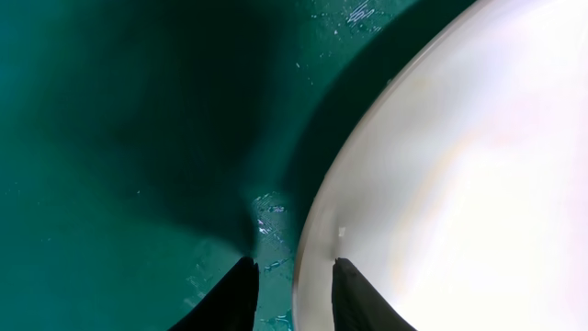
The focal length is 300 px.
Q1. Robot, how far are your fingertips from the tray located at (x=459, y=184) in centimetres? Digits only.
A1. 6.1

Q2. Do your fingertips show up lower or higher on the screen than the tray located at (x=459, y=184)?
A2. lower

